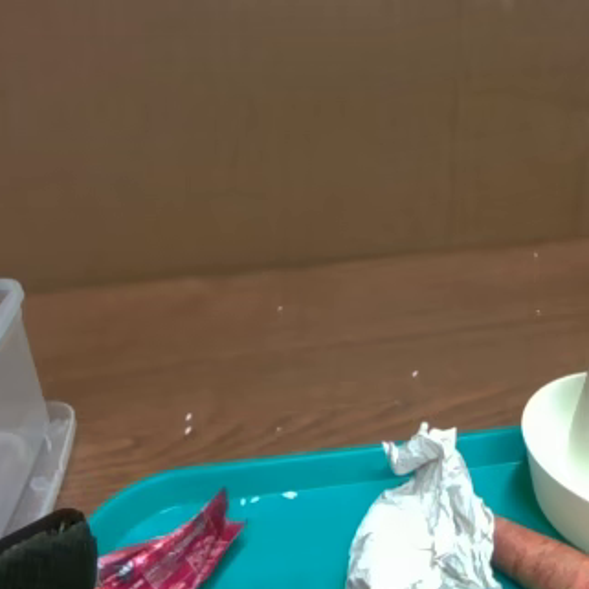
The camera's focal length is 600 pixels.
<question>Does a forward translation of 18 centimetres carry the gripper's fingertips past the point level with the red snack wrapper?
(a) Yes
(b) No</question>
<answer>a</answer>
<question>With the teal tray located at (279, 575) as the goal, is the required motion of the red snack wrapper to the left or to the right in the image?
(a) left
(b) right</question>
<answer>b</answer>
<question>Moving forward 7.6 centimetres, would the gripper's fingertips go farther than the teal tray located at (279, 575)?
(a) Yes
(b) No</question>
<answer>b</answer>
